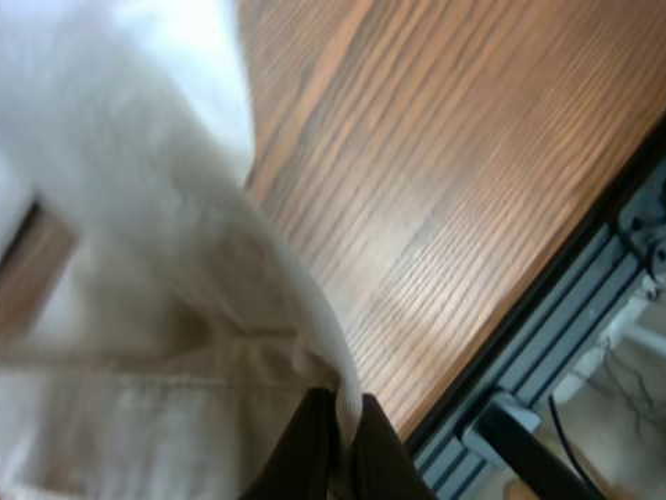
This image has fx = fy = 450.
(1) Can you tell if the surface at x=260, y=322 is more than 500 mm away from the camera?
Solution: nope
(2) The surface at x=544, y=353: less than 200 mm from camera?
Solution: nope
(3) The surface at x=99, y=449 — depth? Use a full sentence.
Solution: Looking through the camera, the surface at x=99, y=449 is about 207 mm away.
(4) Identify whichever of the surface at x=22, y=474 and the surface at x=656, y=29 lies farther from the camera. Use a full sentence.
Solution: Of the pair the surface at x=22, y=474 and the surface at x=656, y=29, the one farther out is the surface at x=656, y=29.
(5) Give me the range from the camera to the surface at x=167, y=377. Use a full sentence.
Solution: The surface at x=167, y=377 lies at roughly 212 mm from the camera.
(6) Not the pixel distance, the real one: how far is the surface at x=544, y=353 from the surface at x=32, y=302? Use a full sentence.
Solution: A straight line from the surface at x=544, y=353 to the surface at x=32, y=302 would be 302 mm long.
(7) What's the depth of the surface at x=32, y=302 in this frame? Use a full sentence.
Solution: The estimated depth of the surface at x=32, y=302 from the camera is 212 mm.
